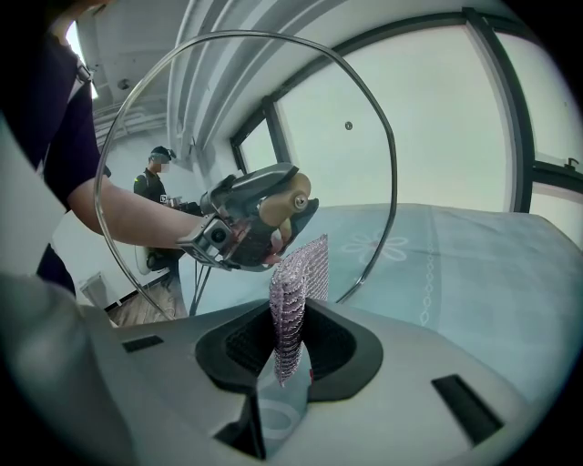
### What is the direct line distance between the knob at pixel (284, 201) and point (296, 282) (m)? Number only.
0.079

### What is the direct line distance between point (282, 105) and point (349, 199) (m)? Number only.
1.069

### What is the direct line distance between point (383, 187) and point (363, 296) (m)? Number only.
0.881

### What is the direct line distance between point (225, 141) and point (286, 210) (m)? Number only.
2.187

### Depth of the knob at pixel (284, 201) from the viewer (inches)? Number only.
5.1

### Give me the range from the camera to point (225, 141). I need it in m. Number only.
1.664

